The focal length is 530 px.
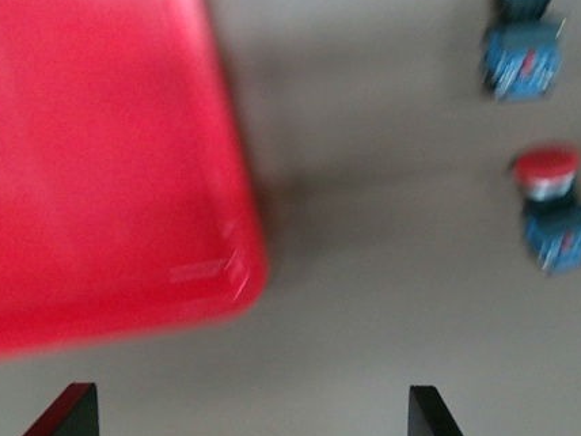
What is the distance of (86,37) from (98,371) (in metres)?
0.25

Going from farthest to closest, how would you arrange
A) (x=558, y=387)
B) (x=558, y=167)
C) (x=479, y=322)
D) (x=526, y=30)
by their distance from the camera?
(x=558, y=387) > (x=479, y=322) > (x=558, y=167) > (x=526, y=30)

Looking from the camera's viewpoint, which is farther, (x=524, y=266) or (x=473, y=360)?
(x=473, y=360)

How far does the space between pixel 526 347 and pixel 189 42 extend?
1.093ft

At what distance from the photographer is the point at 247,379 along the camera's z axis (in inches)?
16.48

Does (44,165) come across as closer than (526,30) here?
No

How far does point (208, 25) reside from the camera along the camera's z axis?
1.014 feet

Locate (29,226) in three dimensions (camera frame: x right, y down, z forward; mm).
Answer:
(-181, 5, 362)

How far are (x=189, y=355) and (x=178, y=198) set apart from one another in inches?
5.12

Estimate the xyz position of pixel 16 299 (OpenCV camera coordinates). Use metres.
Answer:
(-0.201, 0.060, 0.386)

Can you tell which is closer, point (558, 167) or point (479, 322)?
point (558, 167)

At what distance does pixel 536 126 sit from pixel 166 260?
26.6cm

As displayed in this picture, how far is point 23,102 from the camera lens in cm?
32.7

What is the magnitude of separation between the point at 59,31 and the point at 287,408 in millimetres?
322

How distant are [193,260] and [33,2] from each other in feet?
0.63

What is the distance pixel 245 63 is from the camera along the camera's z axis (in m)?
0.32

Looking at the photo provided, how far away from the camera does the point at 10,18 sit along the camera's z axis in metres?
0.31

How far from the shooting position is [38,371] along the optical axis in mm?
413

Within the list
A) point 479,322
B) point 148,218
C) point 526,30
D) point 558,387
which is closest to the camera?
point 526,30

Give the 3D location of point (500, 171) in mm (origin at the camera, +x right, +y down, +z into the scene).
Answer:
(141, -31, 352)

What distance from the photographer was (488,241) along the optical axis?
1.224 ft

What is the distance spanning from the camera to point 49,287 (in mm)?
382

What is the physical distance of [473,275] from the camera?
384mm
